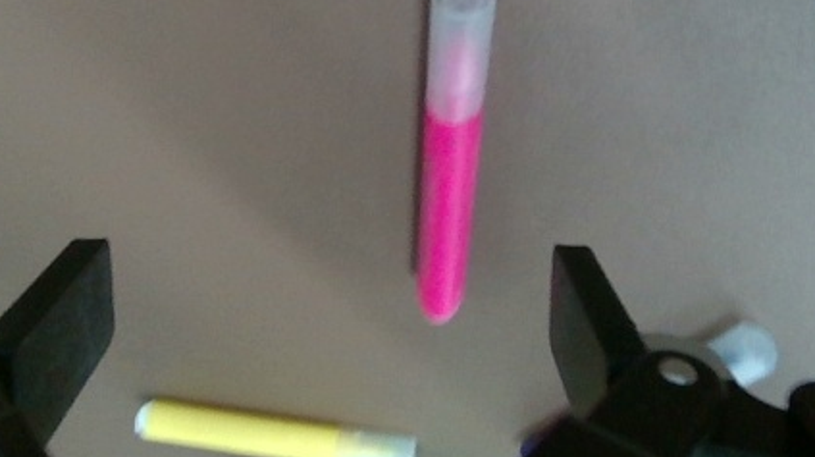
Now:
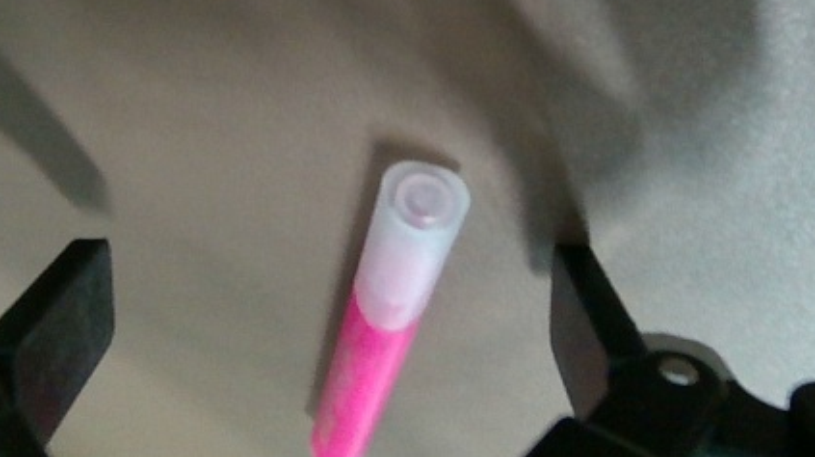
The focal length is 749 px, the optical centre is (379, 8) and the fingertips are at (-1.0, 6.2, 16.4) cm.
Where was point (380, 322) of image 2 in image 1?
[450, 117]
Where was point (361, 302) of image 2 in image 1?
[431, 107]
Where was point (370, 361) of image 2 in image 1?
[449, 159]
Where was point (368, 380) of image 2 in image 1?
[450, 184]
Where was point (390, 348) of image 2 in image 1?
[462, 139]
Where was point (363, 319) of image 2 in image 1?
[435, 121]
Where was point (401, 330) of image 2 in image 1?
[469, 118]
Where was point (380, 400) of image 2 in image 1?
[465, 194]
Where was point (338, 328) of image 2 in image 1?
[419, 153]
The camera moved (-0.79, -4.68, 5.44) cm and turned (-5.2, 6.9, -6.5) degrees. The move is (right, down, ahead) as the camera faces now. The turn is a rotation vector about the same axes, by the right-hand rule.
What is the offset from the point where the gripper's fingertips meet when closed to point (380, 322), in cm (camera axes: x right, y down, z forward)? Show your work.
Match in image 1: (450, 117)
Lens distortion: small
Without the rotation = (450, 117) rotated by (5.2, -6.9, 6.5) degrees = (351, 50)
Shift in y = 50 − 322 = -272 px
Pixels from centre = 50 − 8 = 42 px
Depth = (focal length × move down − pixels from centre × move ahead) / shift = (749 × (-4.68) − 42 × 5.44) / (-272) = (-3505.32 − 228.48) / (-272) = -3733.8 / (-272) = 13.7 cm
Right of the camera = (x − centre x) × depth / focal length = (380 − 379) × 13.7 / 749 = 0.0 cm
Down from the camera = (y − centre y) × depth / focal length = (322 − 8) × 13.7 / 749 = 5.7 cm
From the fingertips = (right, down, depth) − fingertips = (0.0, 5.7, 13.7) − (-1.0, 6.2, 16.4) = (1.0, -0.5, -2.7) cm
Between the fingers? maybe
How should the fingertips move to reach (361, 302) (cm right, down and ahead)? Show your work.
Match in image 1: (431, 107)
Lens distortion: small
Without the rotation = (431, 107) rotated by (5.2, -6.9, 6.5) degrees = (333, 39)
Shift in y = 39 − 302 = -263 px
Pixels from centre = 39 − 8 = 31 px
Depth = (focal length × move down − pixels from centre × move ahead) / shift = (749 × (-4.68) − 31 × 5.44) / (-263) = (-3505.32 − 168.64) / (-263) = -3673.96 / (-263) = 14.0 cm
Right of the camera = (x − centre x) × depth / focal length = (361 − 379) × 14.0 / 749 = -0.3 cm
Down from the camera = (y − centre y) × depth / focal length = (302 − 8) × 14.0 / 749 = 5.5 cm
From the fingertips = (right, down, depth) − fingertips = (-0.3, 5.5, 14.0) − (-1.0, 6.2, 16.4) = (0.7, -0.7, -2.4) cm
Between the fingers? yes
